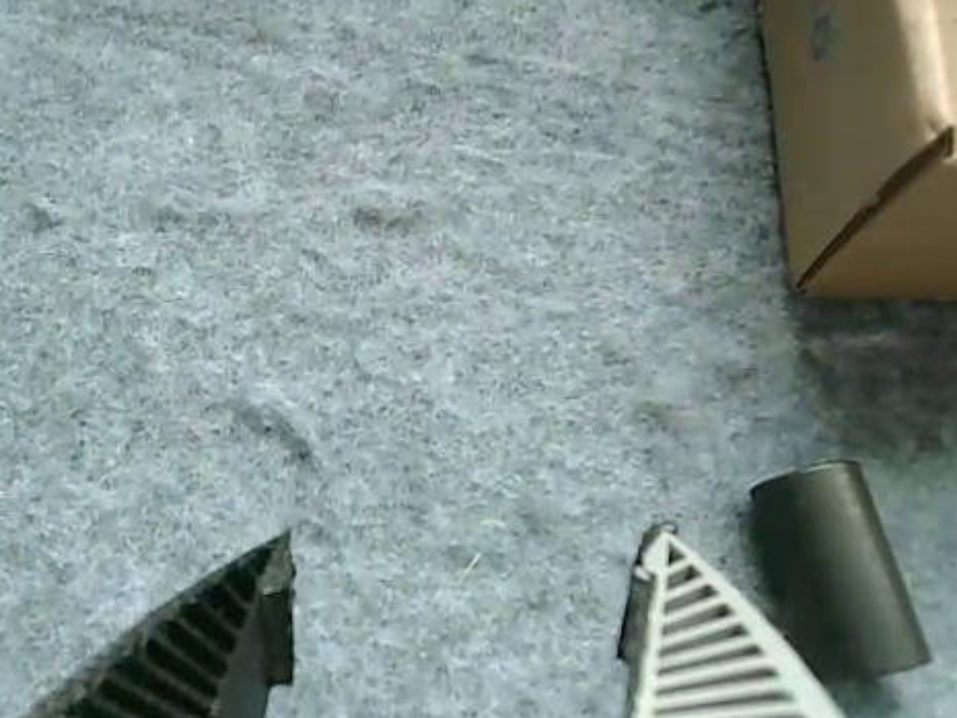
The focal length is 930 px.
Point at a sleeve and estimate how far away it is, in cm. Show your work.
Position in the image: (836, 568)
Edge pixels: (792, 471), (871, 679)
Apparent span = √((871 − 792)² + (679 − 471)²) = 222 px
Actual span ≈ 3.4 cm
Depth = focal length × actual span / apparent span = 930 × 3.4 / 222 = 14.2 cm
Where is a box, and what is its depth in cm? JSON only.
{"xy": [879, 118], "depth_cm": 14.0}
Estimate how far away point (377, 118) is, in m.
0.196
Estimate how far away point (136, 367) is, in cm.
18.3
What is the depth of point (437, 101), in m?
0.196
